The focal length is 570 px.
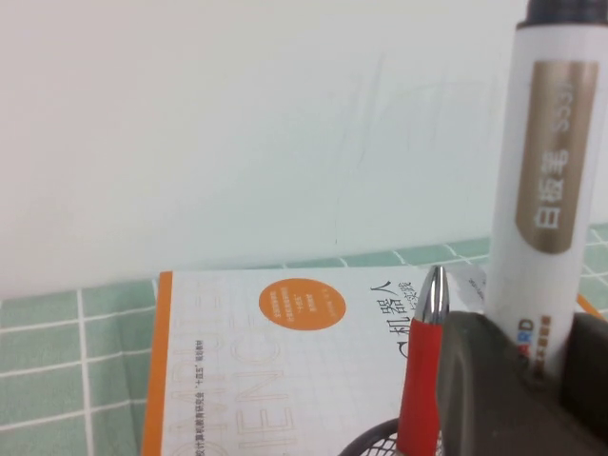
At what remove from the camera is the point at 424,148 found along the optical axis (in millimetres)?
426

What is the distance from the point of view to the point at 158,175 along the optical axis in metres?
0.37

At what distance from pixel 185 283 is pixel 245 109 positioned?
0.12 metres

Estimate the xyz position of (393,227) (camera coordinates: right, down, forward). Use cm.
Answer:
(7.0, -0.1, 45.4)

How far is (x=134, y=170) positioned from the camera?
360 mm

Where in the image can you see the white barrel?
(547, 189)

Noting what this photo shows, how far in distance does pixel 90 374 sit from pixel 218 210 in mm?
131

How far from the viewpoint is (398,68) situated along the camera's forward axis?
0.39 m

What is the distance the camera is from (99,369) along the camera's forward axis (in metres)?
0.33

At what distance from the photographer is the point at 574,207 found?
0.10 m

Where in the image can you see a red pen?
[419, 381]

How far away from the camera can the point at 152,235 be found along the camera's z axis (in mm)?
386

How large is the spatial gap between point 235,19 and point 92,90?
9.1 cm

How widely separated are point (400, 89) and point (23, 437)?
305mm

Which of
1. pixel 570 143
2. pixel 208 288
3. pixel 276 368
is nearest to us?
pixel 570 143

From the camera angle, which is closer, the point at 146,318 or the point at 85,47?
the point at 85,47

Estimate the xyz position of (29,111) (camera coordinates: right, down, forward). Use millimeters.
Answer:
(-152, -64, 322)

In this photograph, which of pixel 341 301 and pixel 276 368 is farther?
pixel 341 301

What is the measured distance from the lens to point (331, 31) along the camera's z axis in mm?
358
